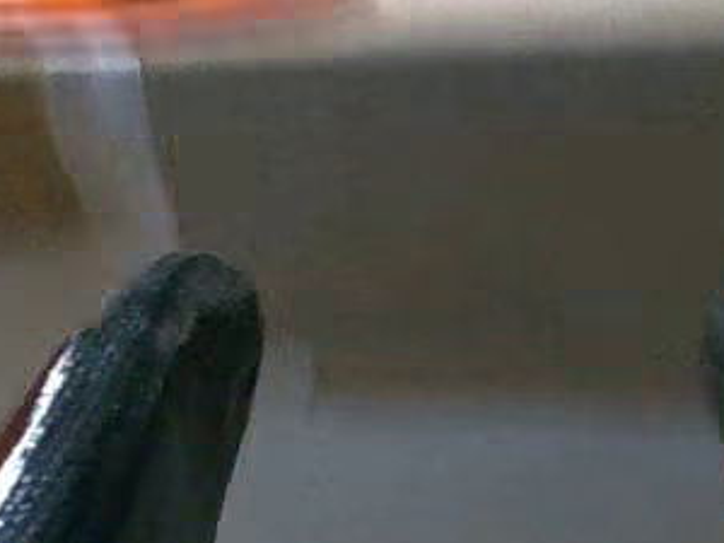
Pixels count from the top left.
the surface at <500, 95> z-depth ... 0.375 metres
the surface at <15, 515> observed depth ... 0.062 metres
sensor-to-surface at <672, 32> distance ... 0.353 metres
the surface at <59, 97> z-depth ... 0.411 metres
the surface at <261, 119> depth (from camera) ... 0.399 metres
